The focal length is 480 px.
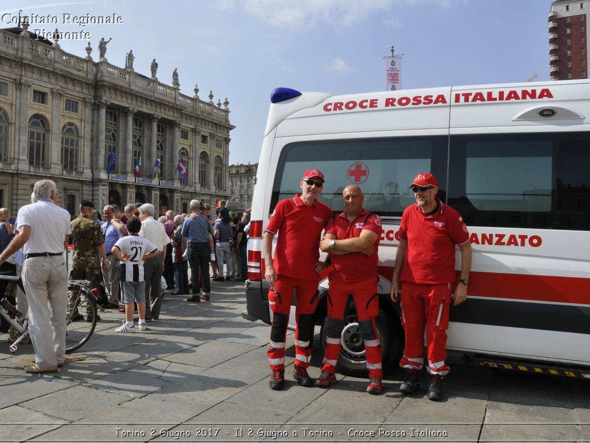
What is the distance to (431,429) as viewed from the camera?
3.55m

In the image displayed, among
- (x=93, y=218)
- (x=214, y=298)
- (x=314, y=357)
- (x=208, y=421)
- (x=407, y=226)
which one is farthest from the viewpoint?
(x=214, y=298)

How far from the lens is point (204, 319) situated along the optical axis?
7835mm

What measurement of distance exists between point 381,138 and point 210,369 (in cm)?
299

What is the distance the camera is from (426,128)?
15.3ft

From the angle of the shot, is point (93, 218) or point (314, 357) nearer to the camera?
point (314, 357)

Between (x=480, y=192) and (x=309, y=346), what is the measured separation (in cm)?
216

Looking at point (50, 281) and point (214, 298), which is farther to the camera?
point (214, 298)

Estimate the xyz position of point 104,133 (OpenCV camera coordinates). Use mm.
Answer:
(-19012, -8819, 47006)

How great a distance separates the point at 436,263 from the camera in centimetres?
419

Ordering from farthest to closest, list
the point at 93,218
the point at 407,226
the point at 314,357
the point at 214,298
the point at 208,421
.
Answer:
1. the point at 214,298
2. the point at 93,218
3. the point at 314,357
4. the point at 407,226
5. the point at 208,421

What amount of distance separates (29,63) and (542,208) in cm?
4435

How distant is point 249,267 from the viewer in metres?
5.34

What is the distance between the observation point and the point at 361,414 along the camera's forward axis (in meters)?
3.83

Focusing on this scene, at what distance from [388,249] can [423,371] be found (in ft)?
4.86

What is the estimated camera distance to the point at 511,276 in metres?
4.23

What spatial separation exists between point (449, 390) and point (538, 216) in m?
1.77

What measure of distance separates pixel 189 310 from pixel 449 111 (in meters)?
5.88

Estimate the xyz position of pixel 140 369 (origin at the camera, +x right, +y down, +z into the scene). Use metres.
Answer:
(-1.62, 1.55, 4.93)

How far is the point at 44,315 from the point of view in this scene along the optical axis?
4800 millimetres

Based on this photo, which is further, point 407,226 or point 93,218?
point 93,218

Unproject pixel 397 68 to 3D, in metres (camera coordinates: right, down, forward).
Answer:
(5.37, -8.07, 25.23)

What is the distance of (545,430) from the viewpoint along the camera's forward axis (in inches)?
142
